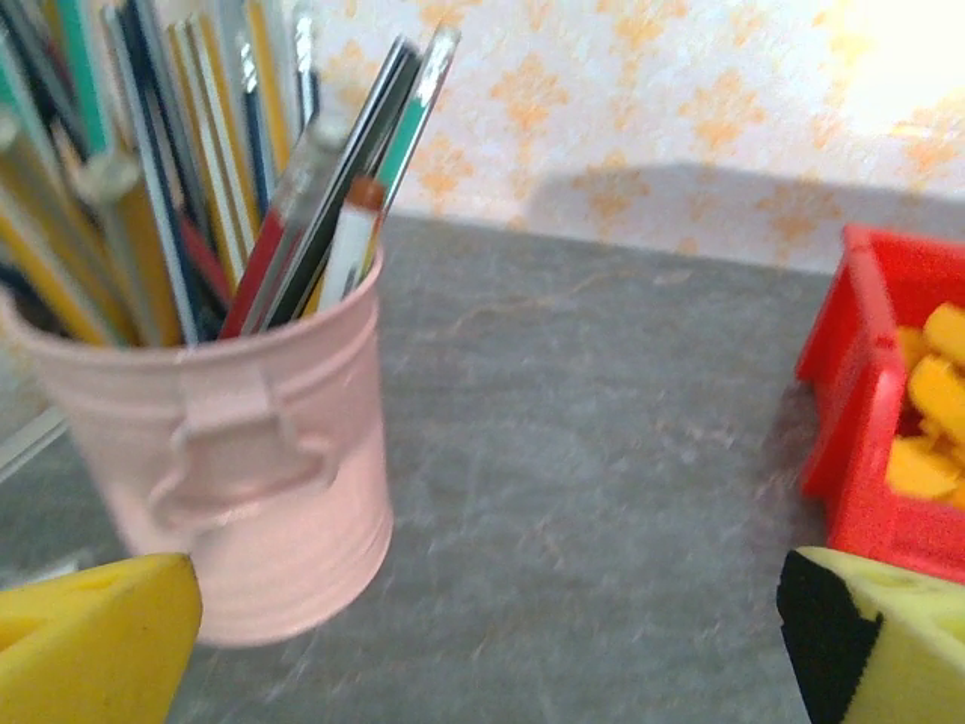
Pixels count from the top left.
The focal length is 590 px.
Tell the distance of the fingers tips to the pink pencil cup near (258, 454). [centimeters]
8.1 centimeters
